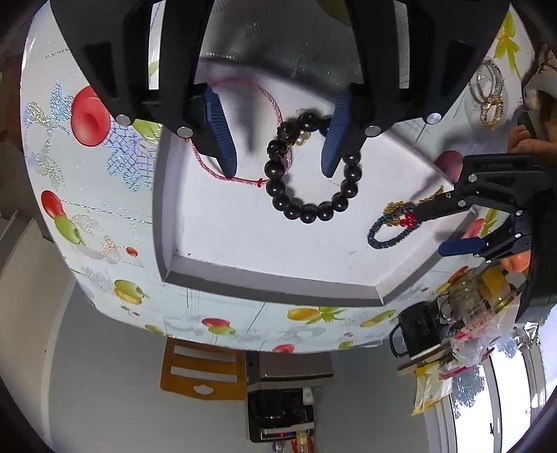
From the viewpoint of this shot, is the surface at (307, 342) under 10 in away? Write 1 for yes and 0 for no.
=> 0
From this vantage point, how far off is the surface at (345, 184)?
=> 6 in
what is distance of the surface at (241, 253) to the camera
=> 8 in
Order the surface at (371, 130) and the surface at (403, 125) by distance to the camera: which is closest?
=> the surface at (371, 130)
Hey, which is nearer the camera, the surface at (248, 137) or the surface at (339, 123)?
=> the surface at (339, 123)
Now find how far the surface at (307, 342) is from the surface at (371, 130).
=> 19 in
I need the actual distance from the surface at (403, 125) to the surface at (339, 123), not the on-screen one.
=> 4 in
